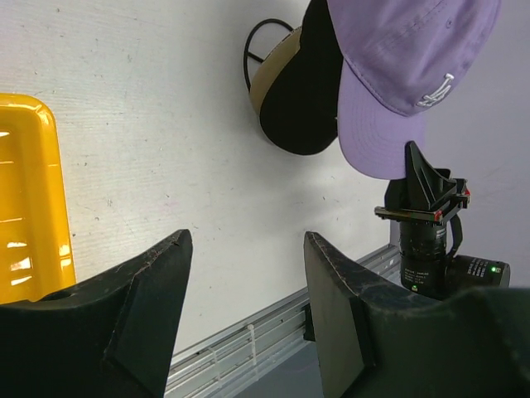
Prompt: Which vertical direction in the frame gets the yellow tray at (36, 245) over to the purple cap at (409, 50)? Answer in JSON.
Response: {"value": "up"}

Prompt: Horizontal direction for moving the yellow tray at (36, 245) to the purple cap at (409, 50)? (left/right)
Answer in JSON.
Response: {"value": "right"}

